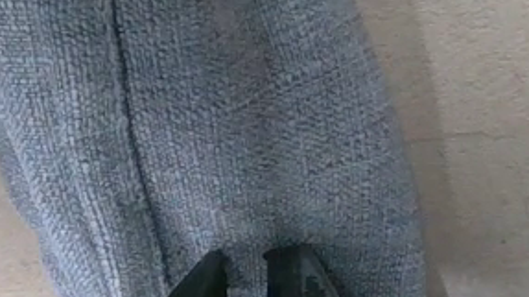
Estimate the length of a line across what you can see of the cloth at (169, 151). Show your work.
Actual size ≈ 7.3 cm
Edges: (27, 219), (373, 56)
Apparent size = √((373 - 27)² + (219 - 56)²) = 382 px
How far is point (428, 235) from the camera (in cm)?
15.2
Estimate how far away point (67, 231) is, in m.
0.147
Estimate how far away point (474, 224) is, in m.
0.148
